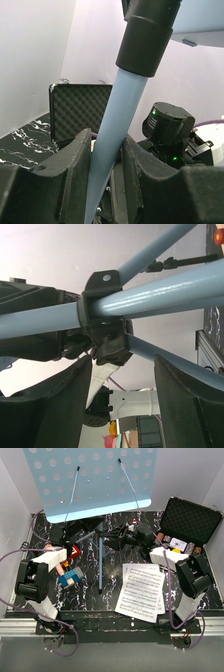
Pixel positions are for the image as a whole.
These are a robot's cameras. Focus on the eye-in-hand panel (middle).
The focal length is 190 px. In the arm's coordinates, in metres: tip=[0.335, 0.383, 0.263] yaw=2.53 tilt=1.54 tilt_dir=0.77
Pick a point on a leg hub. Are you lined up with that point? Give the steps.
Leg hub: pixel (104, 329)
Spot straight below the gripper: (147, 356)
Gap right in the picture ≈ -0.038 m
Gap up in the picture ≈ 0.010 m
Picture right, in the arm's axes = (cos(yaw), sin(yaw)) = (cos(2.53), sin(2.53)) = (-0.819, 0.574)
Picture up, in the arm's axes = (-sin(yaw), cos(yaw)) = (-0.574, -0.819)
Move = gap right × picture right + gap up × picture up = -0.038 × (-0.819, 0.574) + 0.010 × (-0.574, -0.819) = (0.025, -0.030) m
Target = tip + move = (0.335, 0.383) + (0.025, -0.030) = (0.360, 0.353) m
Distance to move = √(0.025² + (-0.030)²) = 0.039 m
Lined up (within 0.02 m)? 0.039 ≥ 0.02, so no
